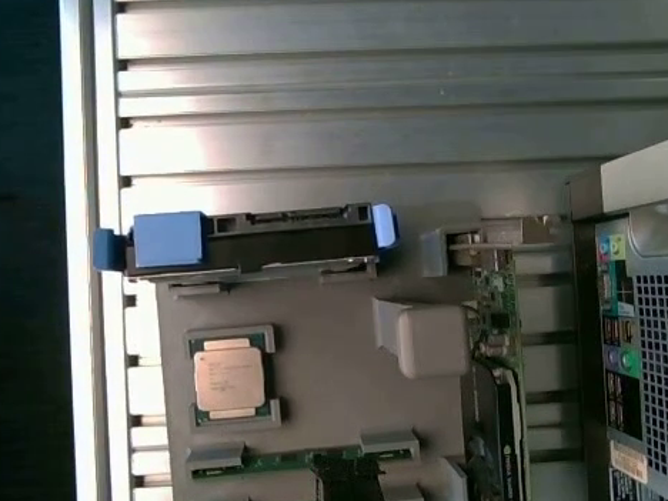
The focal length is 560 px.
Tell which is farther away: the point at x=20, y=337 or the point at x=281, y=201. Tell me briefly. The point at x=20, y=337 lies farther out.
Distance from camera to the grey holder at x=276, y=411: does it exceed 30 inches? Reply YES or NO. NO
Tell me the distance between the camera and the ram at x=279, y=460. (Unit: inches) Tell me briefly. 13.5 inches from the camera.
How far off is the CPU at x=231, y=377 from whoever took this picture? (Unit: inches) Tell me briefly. I'd estimate 13.6 inches.
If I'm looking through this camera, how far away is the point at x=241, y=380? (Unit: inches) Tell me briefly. Depth: 13.7 inches.
